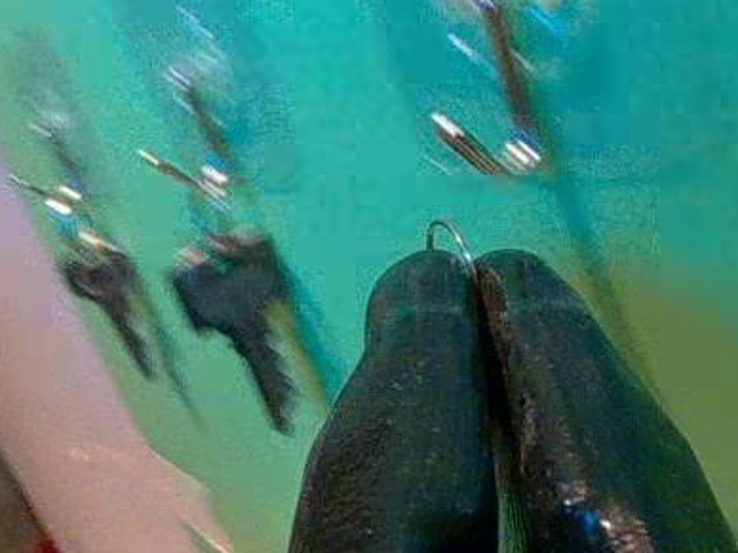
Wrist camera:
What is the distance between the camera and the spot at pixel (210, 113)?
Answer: Estimated at 176mm.
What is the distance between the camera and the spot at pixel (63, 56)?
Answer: Estimated at 230mm.
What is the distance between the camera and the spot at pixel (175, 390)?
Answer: Estimated at 293mm.
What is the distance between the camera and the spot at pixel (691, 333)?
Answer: Estimated at 109mm.
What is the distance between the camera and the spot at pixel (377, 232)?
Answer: Estimated at 150mm.
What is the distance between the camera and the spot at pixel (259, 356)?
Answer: Estimated at 193mm.
